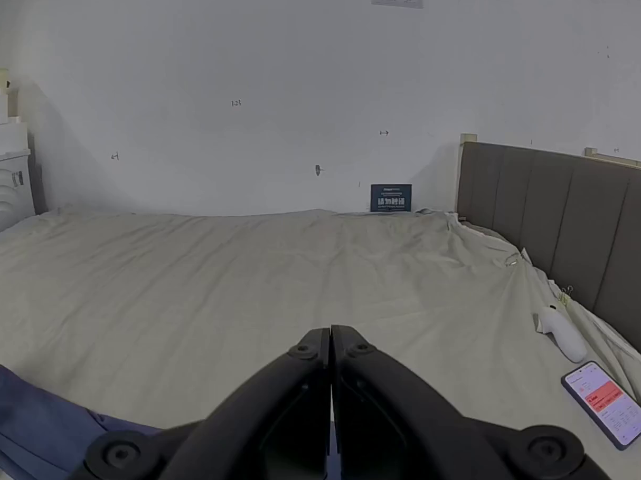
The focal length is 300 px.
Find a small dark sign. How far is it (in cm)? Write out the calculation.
Position in the image: (386, 198)
Edge pixels: (370, 198), (411, 198)
Span in pixels = 411 - 370 = 41 px
Physical span ≈ 17.5 cm
Depth = focal length × physical span / span in pixels = 300 × 17.5 / 41 = 128.0 cm
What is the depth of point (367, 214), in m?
1.17
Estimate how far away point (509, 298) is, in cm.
51.9
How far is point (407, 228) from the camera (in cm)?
97.6
